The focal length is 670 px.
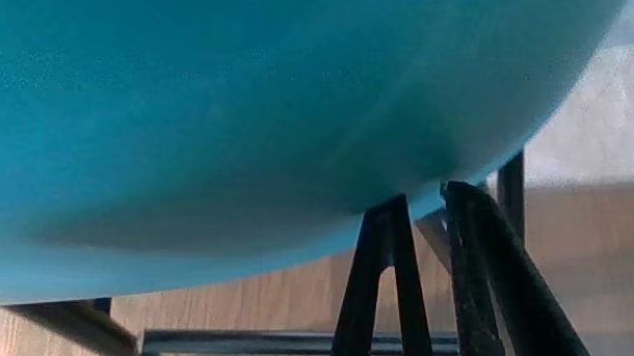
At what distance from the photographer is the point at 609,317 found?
655 millimetres

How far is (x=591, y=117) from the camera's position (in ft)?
2.40

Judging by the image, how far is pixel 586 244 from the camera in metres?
0.69

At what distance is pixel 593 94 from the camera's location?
740 millimetres

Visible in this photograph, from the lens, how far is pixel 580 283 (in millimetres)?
674

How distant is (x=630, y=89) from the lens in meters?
0.73

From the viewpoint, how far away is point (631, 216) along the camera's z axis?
683 millimetres

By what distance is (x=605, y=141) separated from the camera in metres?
0.72
